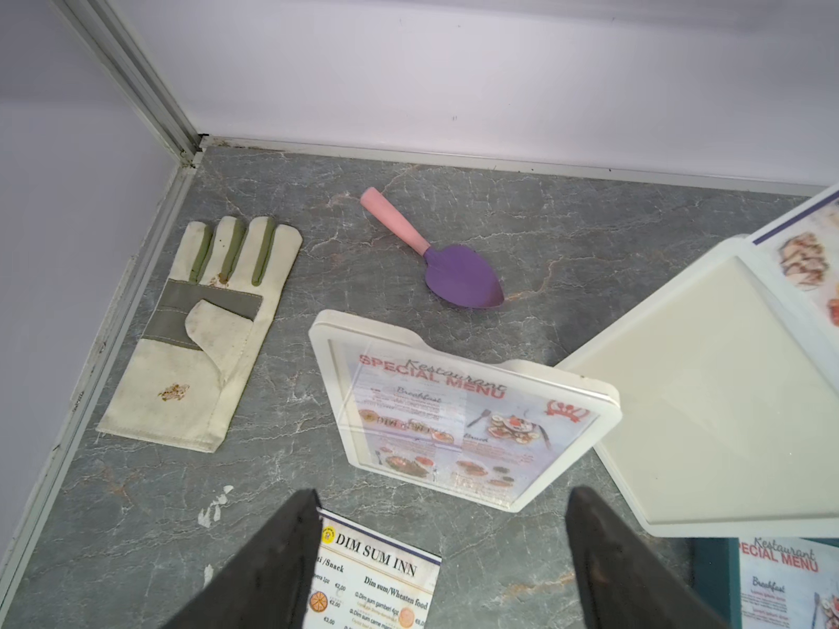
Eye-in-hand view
the purple trowel z distance from camera (centimetres): 42.8
wrist-cam fingertip alignment to the DIM SUM INN menu at column 374, row 577 (centimetres; use signs: + is right and down): (-5.6, 26.0)
the white menu holder at column 454, row 424 offset from fingertips along pointing direction (centimetres): 11.2
